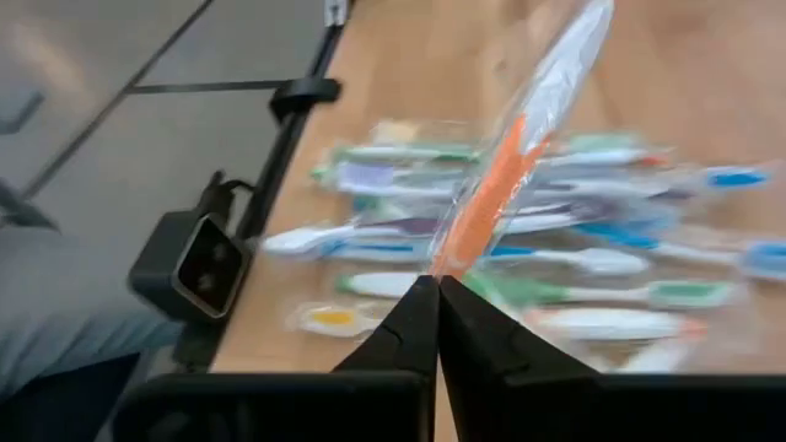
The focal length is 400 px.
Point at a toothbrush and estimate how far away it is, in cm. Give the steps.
Location: (585, 324)
Edge pixels: (614, 308), (614, 340)
Apparent span = 340 - 308 = 32 px
Real span ≈ 1.4 cm
Distance = focal length * real span / apparent span = 400 * 1.4 / 32 = 17.5 cm
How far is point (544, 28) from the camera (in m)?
0.36
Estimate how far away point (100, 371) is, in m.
0.54
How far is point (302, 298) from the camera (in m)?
0.22
